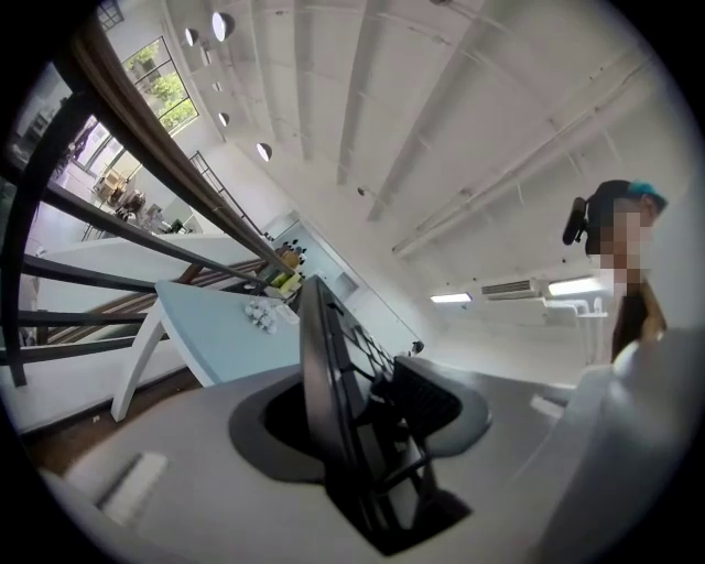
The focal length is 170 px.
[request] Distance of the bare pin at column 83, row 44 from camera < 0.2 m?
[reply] Not in view
